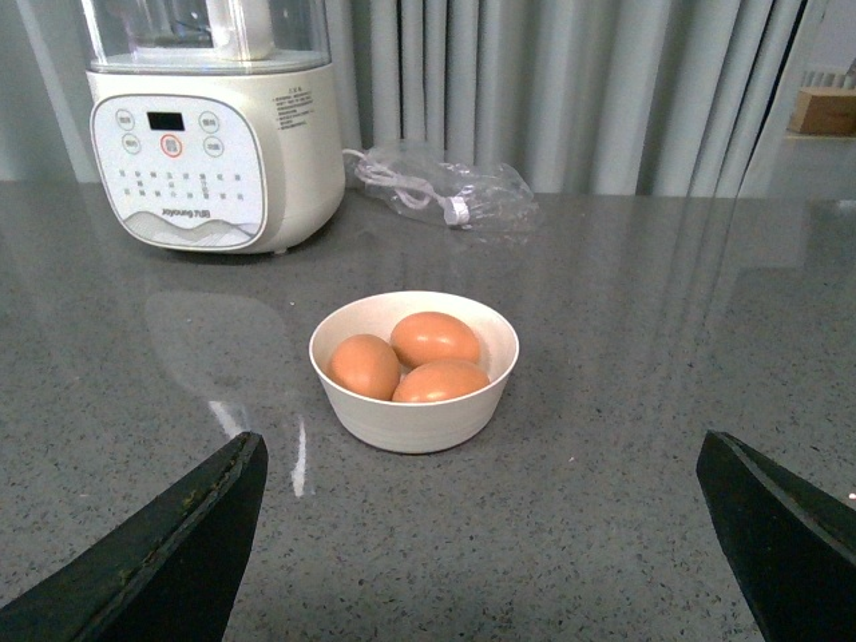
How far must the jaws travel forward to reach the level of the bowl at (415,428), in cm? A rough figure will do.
It's 13 centimeters.

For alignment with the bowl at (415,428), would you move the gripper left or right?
I'd say left.

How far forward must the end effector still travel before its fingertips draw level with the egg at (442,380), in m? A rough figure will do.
0.15 meters more.

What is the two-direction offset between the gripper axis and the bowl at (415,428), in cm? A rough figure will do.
Go 2 centimeters to the left and 11 centimeters down.

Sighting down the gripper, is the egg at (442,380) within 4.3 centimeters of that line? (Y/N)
N

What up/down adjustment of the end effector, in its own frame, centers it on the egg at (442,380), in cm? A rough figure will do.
For the arm to point straight at the egg at (442,380), its up/down shift in gripper coordinates is 9 centimeters down.

